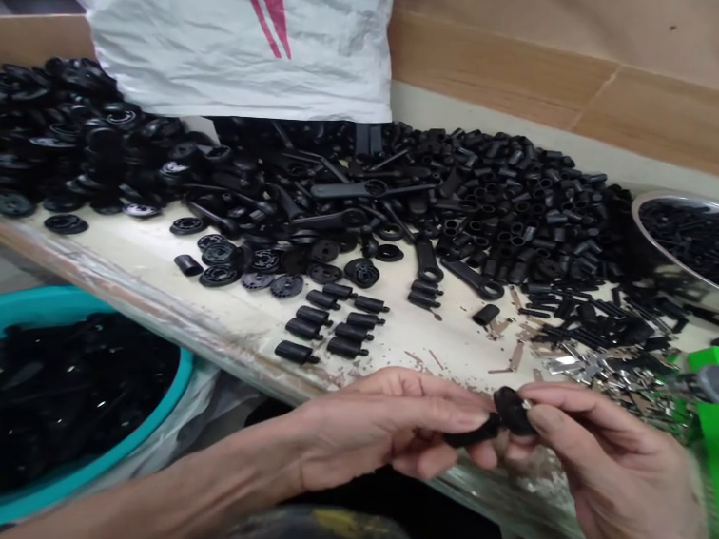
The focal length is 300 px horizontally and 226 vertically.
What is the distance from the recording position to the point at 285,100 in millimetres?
368

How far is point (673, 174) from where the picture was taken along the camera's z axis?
15.86 inches

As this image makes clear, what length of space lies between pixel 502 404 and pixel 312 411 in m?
0.112

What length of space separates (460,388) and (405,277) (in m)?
0.181

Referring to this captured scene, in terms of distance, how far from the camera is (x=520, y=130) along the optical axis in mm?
463

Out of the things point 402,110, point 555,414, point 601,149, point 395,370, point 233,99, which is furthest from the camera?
point 402,110

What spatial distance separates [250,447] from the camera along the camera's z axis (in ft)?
0.608

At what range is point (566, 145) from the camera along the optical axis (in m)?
0.443

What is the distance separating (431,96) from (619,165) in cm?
36.3

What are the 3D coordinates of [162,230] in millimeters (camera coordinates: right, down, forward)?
(-231, -64, 379)

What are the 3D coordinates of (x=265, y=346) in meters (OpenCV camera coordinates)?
(-0.084, 0.092, 0.296)

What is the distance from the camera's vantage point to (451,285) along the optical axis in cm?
35.5

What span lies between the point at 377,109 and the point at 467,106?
188 millimetres

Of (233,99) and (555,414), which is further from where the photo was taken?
(233,99)

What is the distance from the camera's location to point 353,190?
36.1 cm

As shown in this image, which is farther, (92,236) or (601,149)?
(601,149)

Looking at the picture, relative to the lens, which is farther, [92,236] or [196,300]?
[92,236]

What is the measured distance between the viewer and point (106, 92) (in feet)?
1.236

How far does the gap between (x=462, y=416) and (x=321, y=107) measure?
46.7 centimetres

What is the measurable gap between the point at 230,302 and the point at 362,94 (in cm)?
39.7

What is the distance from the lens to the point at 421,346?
11.97 inches

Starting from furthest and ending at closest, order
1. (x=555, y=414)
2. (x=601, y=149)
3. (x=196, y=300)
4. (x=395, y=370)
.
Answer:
1. (x=601, y=149)
2. (x=196, y=300)
3. (x=395, y=370)
4. (x=555, y=414)

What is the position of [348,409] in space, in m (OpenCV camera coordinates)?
(-0.004, 0.103, 0.176)
